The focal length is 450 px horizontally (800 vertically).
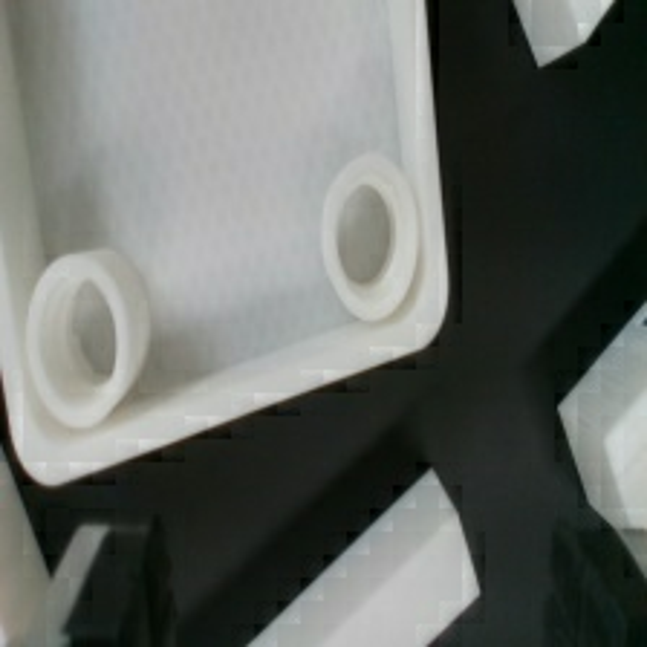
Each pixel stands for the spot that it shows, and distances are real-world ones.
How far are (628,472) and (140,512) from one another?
0.630 ft

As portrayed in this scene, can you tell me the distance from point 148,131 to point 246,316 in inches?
2.17

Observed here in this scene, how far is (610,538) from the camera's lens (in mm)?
77

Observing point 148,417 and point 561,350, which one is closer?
point 148,417

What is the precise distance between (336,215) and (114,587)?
0.352 ft

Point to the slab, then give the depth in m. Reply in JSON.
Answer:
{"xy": [203, 145], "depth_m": 0.180}

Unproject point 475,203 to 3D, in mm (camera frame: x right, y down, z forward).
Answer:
(62, -27, 193)

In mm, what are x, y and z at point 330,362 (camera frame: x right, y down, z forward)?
(1, 9, 168)

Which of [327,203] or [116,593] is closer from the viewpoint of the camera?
[116,593]

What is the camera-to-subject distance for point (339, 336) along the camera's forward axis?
0.180 meters

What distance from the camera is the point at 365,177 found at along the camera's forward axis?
16.2 centimetres

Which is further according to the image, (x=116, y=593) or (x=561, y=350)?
(x=561, y=350)

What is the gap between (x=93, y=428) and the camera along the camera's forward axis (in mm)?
162

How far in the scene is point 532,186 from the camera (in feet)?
0.639

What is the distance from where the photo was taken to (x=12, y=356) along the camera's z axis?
6.27 inches

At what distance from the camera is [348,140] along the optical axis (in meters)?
0.186

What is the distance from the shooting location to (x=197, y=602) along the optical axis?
19.3 cm

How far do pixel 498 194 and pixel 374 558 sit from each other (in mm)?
100
